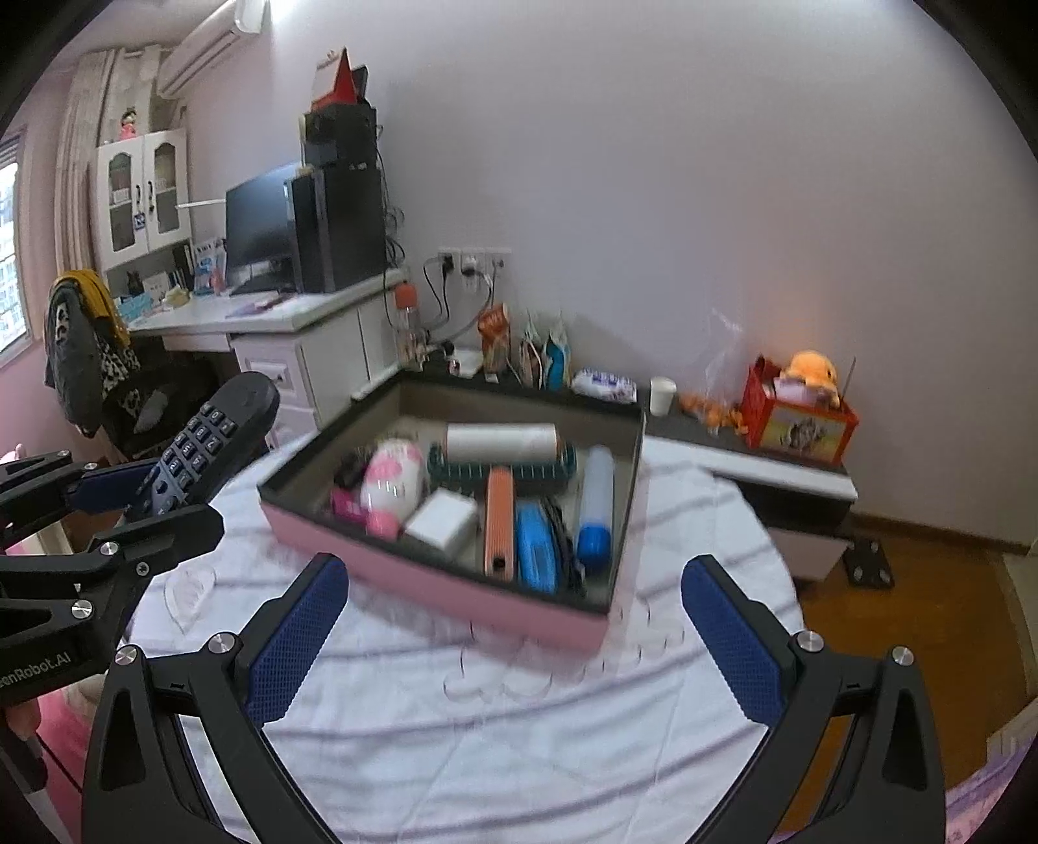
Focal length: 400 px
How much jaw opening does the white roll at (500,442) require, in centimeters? It measures about 3.7 cm.
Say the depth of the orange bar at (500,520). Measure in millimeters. The camera is 297 mm from the orange bar at (500,520).
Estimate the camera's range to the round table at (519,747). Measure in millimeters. 176 mm, roughly.
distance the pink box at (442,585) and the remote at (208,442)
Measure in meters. Approximately 0.163 m.
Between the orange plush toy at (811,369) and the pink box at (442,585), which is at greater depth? The orange plush toy is further away.
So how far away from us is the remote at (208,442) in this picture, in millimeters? 117 mm from the camera.
